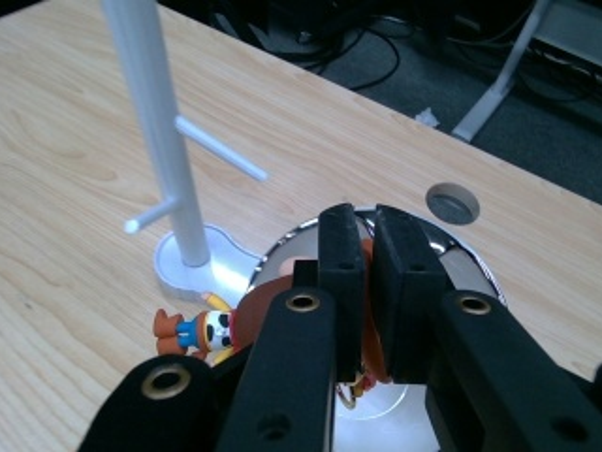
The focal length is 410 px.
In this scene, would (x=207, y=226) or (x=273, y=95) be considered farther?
(x=273, y=95)

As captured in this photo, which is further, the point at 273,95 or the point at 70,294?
the point at 273,95

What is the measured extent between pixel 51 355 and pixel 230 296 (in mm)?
117

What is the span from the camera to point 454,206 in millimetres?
364

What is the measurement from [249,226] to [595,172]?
4.726ft

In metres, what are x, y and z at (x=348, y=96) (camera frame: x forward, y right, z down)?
(0.444, 0.053, -0.141)

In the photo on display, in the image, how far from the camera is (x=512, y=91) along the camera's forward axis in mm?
1550

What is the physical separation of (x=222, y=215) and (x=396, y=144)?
0.607 ft

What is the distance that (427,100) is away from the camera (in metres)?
1.474

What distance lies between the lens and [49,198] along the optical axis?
0.345 m

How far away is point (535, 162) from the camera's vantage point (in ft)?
4.336

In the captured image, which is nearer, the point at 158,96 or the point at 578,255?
the point at 158,96

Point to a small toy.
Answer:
(200, 332)

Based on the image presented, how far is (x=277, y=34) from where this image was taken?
1584 mm

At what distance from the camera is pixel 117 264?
0.312 meters

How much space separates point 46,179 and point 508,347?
15.35 inches

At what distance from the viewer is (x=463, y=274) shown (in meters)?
0.207

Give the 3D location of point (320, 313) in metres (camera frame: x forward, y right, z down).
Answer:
(0.070, 0.004, 0.015)
